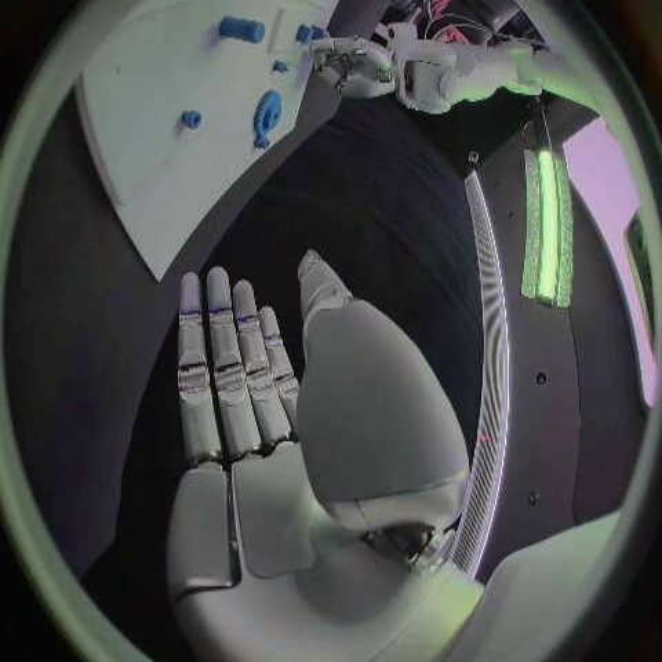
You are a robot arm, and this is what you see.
the spot at pixel (408, 254) or the spot at pixel (404, 181) nearer camera ... The spot at pixel (408, 254).
lens-to-spot at pixel (210, 200) distance ... 21.3 cm.
farther from camera (the spot at pixel (242, 192) vs the spot at pixel (443, 237)) ... The spot at pixel (443, 237).
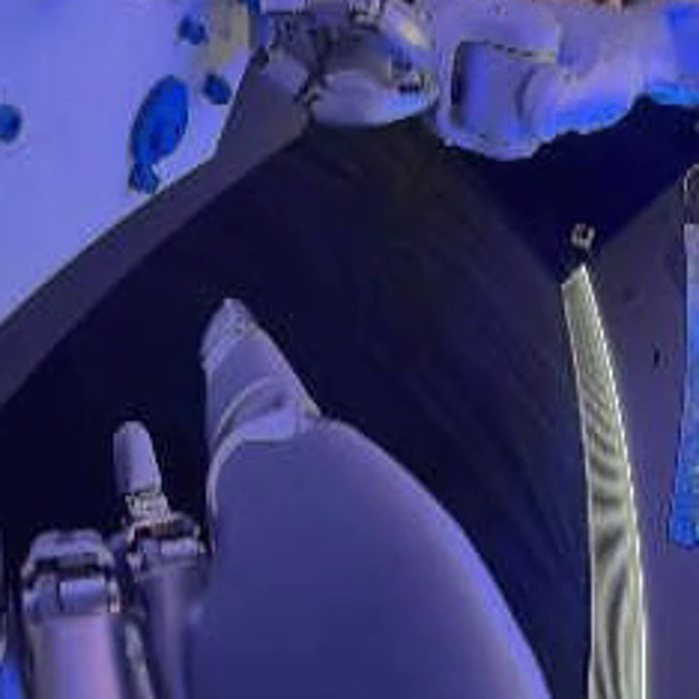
the spot at pixel (300, 267) or the spot at pixel (566, 291) nearer camera ... The spot at pixel (300, 267).
lens-to-spot at pixel (198, 120) distance ... 37.0 cm.
farther from camera (the spot at pixel (533, 601) vs the spot at pixel (64, 255)) ... The spot at pixel (533, 601).
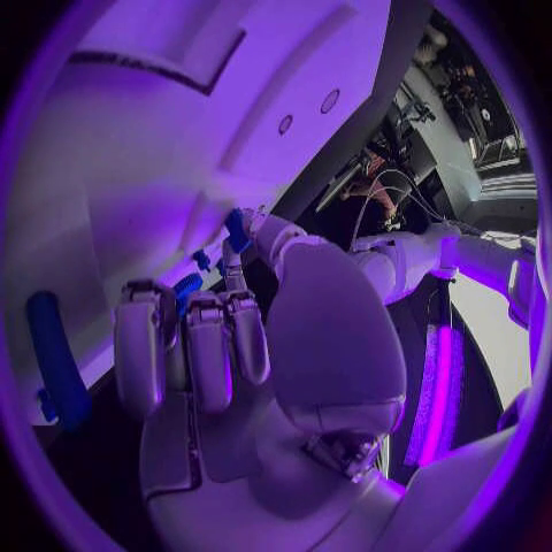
the spot at pixel (322, 140) or the spot at pixel (191, 139) nearer camera ... The spot at pixel (191, 139).
lens-to-spot at pixel (275, 135) distance ... 9.0 cm.
farther from camera (the spot at pixel (166, 248) vs the spot at pixel (357, 142)) ... The spot at pixel (357, 142).
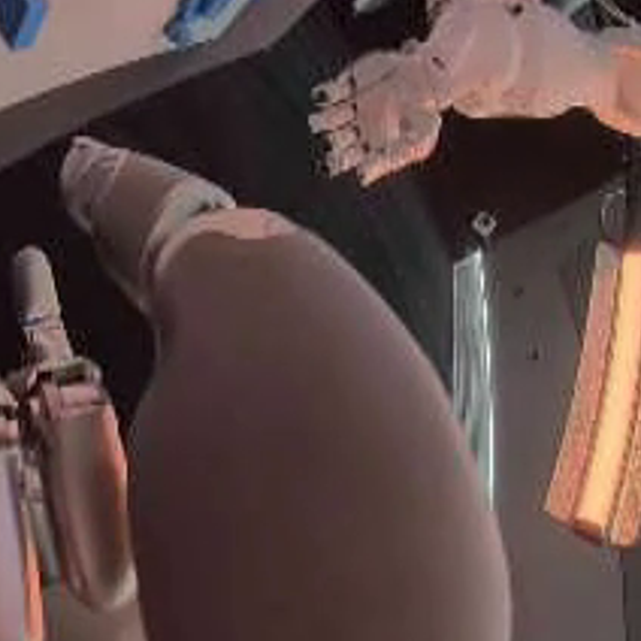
the spot at pixel (306, 201) or the spot at pixel (216, 134) nearer camera ... The spot at pixel (216, 134).
lens-to-spot at pixel (28, 107) distance ... 22.4 cm.
farther from camera (the spot at pixel (252, 152) vs the spot at pixel (373, 264)) ... The spot at pixel (373, 264).
